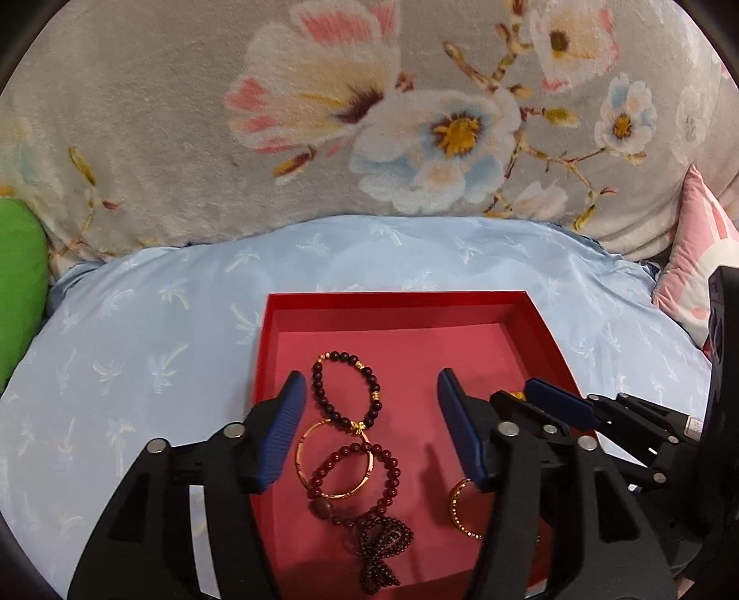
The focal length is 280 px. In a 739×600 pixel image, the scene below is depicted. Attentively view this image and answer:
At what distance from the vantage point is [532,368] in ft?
0.768

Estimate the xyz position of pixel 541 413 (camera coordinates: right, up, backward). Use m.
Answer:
(0.083, -0.055, -0.111)

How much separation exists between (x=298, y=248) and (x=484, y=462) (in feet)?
0.935

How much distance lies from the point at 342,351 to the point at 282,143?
22.9 cm

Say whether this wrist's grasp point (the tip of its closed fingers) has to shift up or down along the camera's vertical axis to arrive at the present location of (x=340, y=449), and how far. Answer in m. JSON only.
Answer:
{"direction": "down", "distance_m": 0.069}

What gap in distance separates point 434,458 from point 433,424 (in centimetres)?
2.8

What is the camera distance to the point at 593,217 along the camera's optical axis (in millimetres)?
408

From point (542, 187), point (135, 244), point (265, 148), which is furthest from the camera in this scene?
point (542, 187)

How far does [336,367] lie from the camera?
0.756 ft

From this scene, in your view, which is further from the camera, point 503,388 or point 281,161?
point 281,161

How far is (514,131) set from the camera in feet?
0.943

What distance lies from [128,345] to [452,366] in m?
0.313

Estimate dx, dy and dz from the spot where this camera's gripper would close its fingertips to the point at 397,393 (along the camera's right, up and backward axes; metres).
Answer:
(0.023, -0.040, -0.089)

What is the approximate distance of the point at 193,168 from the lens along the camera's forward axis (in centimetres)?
25.5

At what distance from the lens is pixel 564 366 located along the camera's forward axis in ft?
0.633

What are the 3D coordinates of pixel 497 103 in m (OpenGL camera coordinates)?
(0.151, 0.233, -0.252)

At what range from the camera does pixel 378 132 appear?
0.918ft

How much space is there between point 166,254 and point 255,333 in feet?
0.655

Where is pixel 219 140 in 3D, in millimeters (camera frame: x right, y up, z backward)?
(-162, 171, -239)

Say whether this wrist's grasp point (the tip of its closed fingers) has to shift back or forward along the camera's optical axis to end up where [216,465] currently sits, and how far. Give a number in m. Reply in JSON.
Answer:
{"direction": "back", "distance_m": 0.071}

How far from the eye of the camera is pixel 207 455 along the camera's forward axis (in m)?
0.063

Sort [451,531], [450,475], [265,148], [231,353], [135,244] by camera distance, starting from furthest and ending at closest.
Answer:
[135,244] → [265,148] → [231,353] → [450,475] → [451,531]

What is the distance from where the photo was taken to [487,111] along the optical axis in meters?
0.263

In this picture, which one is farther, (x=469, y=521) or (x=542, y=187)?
(x=542, y=187)

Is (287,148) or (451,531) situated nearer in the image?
(451,531)

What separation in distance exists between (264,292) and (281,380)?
0.324 ft

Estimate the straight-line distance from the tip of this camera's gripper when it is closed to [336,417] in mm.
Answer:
86
